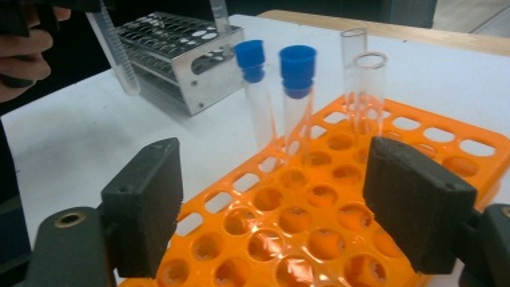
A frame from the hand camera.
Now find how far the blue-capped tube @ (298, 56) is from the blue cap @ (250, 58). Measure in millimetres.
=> 36
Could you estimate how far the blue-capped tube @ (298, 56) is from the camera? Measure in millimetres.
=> 125
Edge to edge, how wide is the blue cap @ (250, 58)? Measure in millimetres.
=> 14
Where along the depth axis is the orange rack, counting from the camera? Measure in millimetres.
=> 147
